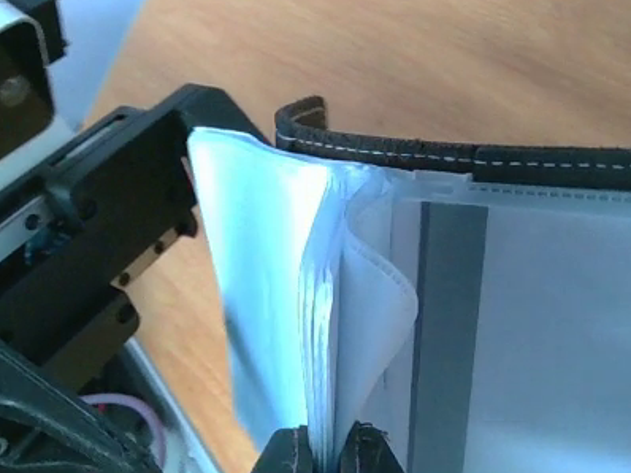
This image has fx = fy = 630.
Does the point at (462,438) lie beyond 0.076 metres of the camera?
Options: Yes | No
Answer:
Yes
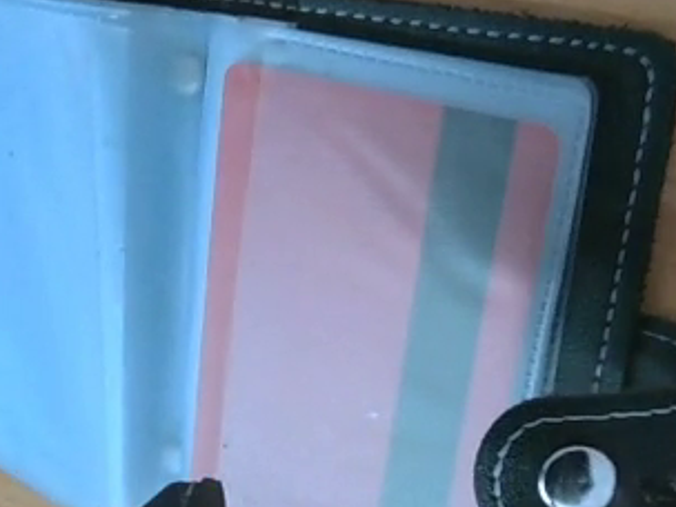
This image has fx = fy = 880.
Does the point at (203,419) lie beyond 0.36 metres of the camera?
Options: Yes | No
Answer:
No
